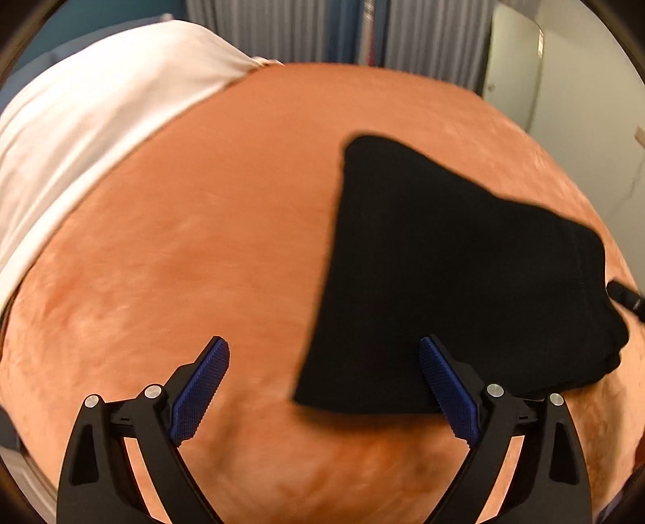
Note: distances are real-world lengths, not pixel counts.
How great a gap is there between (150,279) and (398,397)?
0.214 m

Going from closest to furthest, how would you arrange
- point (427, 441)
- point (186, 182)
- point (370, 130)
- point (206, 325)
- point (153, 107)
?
point (427, 441) → point (206, 325) → point (186, 182) → point (370, 130) → point (153, 107)

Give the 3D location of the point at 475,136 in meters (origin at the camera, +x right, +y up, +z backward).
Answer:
(0.318, 0.283, -0.409)

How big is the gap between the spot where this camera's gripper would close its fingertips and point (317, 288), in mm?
64

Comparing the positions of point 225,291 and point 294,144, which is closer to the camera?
point 225,291

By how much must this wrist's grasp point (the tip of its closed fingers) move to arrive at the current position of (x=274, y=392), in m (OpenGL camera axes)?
(-0.031, -0.041, -0.010)

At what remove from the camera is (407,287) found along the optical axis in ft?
0.524

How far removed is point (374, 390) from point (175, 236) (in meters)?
0.218

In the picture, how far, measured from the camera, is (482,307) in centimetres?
15.7

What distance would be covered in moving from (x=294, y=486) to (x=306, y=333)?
10.3cm

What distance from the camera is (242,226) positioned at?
8.72 inches

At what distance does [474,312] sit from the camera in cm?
15.5

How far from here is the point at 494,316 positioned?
0.152 meters

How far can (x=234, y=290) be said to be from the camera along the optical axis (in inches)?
7.21

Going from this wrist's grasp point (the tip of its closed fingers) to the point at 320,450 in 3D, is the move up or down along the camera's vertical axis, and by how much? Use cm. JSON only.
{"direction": "down", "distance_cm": 7.1}

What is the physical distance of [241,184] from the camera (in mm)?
259

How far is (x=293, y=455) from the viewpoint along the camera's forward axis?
11.8 cm

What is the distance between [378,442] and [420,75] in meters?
2.039

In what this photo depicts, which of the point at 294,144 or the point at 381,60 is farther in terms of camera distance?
the point at 381,60

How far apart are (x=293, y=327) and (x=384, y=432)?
9.2 cm

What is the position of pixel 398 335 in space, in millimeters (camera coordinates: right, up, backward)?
(43, -38, -141)

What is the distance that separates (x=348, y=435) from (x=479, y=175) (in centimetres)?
35.4

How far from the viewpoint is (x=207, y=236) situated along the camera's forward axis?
0.705 ft

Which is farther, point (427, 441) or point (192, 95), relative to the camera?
point (192, 95)

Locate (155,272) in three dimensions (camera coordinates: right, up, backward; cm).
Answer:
(-15.3, -0.2, -19.1)

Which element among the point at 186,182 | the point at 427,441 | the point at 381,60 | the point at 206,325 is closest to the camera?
the point at 427,441

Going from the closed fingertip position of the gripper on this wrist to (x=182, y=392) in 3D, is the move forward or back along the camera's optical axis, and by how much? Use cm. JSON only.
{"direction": "back", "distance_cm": 6.1}
